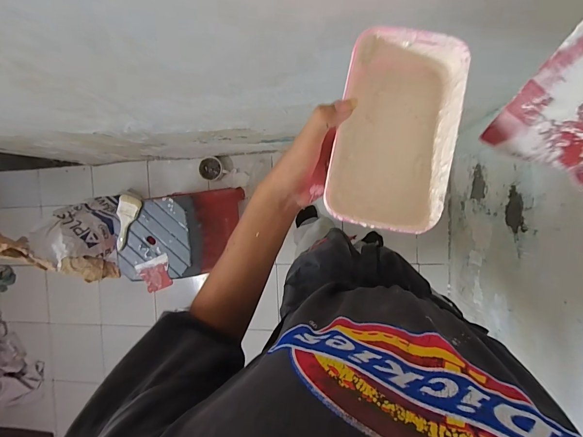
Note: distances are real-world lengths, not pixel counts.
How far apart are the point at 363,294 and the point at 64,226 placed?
3.946 ft

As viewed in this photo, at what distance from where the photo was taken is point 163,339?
1.155ft

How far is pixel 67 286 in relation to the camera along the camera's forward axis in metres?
1.659

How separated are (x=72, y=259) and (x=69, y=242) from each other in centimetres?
9.1

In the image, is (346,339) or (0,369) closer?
(346,339)

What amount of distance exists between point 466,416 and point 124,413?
23.9 centimetres

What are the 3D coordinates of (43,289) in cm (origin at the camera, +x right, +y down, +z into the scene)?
(-125.5, 36.0, 165.2)

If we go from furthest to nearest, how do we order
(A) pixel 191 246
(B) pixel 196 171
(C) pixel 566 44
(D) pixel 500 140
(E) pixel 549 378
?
(B) pixel 196 171
(A) pixel 191 246
(E) pixel 549 378
(D) pixel 500 140
(C) pixel 566 44

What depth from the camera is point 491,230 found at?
3.167 feet

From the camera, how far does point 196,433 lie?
0.204 metres

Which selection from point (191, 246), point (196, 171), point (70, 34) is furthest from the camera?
point (196, 171)

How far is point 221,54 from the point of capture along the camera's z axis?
0.521 meters

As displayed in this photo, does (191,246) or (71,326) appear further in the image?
(71,326)

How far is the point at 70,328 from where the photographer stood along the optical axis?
5.461ft

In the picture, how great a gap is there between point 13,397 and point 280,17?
206.2 cm

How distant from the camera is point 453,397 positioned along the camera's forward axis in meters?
0.217

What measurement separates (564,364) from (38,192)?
213.5 cm

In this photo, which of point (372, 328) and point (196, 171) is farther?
point (196, 171)

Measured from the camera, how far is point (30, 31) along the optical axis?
420mm

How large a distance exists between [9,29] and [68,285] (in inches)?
62.31

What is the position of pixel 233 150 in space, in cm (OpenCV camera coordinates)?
(-25.3, -29.3, 141.3)

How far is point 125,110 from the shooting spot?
2.531 ft

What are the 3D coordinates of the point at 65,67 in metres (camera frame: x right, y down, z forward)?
(-0.351, -0.235, 0.507)
